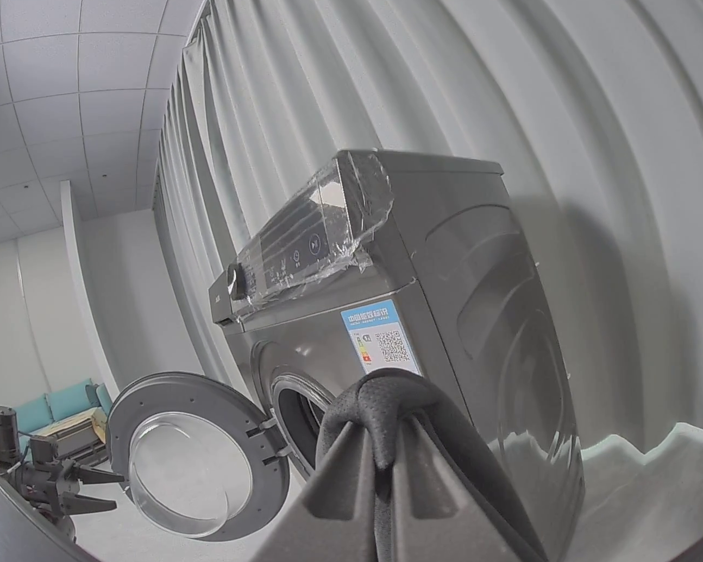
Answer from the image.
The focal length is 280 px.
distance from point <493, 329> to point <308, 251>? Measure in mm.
around 218 millimeters
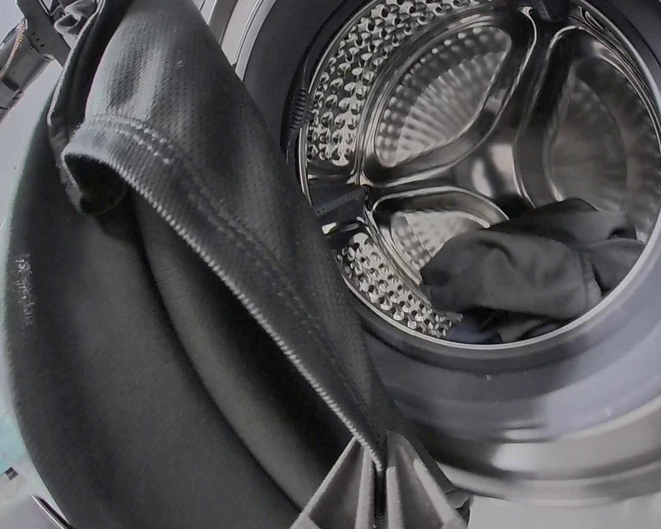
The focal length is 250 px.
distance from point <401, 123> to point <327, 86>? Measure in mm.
around 143 millimeters
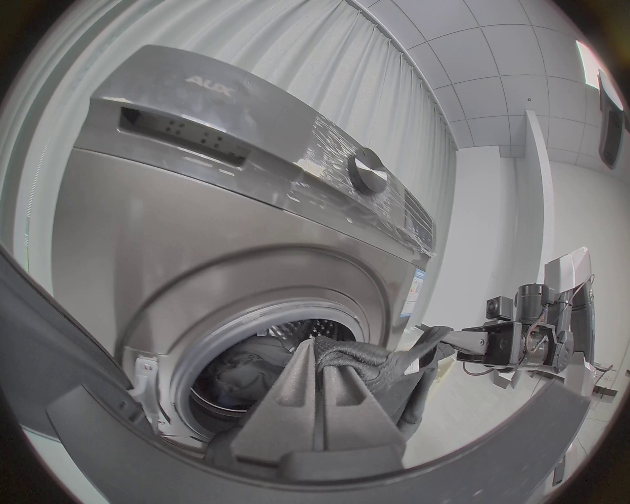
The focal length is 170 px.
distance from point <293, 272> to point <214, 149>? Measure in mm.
around 139 millimeters
